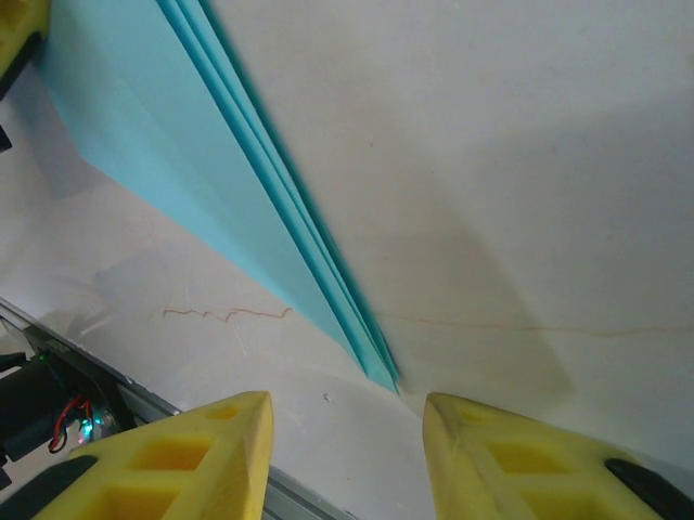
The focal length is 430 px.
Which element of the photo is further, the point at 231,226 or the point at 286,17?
the point at 231,226

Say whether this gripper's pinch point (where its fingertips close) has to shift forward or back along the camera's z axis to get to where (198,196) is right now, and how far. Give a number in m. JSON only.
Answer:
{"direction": "forward", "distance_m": 0.021}

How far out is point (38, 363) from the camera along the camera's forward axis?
0.347 metres

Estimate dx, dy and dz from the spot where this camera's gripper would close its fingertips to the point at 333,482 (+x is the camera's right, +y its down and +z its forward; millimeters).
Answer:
(-5, 40, 46)

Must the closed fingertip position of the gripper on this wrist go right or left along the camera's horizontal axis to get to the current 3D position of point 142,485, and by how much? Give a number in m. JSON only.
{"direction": "left", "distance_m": 0.030}

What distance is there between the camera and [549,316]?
6.5 cm

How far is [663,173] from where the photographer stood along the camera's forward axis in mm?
48

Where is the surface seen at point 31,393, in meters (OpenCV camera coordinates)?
(-0.239, 0.102, 0.323)

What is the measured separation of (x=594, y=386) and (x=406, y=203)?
41 mm

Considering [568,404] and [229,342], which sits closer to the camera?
[568,404]

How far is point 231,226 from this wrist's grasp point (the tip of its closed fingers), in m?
0.055

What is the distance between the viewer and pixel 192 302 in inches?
5.85

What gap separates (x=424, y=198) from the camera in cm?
7.0

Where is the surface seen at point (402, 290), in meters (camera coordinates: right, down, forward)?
(0.011, 0.006, 0.082)

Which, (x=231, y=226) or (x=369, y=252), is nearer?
(x=369, y=252)

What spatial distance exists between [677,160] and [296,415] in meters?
0.119

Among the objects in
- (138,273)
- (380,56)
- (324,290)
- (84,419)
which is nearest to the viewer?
(380,56)

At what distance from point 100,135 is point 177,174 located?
4.3 centimetres

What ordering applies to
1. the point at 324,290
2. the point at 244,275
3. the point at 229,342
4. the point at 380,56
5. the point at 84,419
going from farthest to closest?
the point at 84,419 → the point at 229,342 → the point at 244,275 → the point at 324,290 → the point at 380,56

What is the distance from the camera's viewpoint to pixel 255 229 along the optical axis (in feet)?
0.342

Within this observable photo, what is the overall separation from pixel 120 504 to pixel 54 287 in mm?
276

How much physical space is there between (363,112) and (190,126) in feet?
0.173

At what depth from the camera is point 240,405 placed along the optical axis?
0.270ft

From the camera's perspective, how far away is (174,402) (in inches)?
8.63

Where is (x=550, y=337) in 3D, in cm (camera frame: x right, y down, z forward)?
(3.2, 1.2, 6.6)

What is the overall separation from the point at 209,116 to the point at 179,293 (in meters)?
0.077

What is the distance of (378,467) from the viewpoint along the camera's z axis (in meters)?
0.117
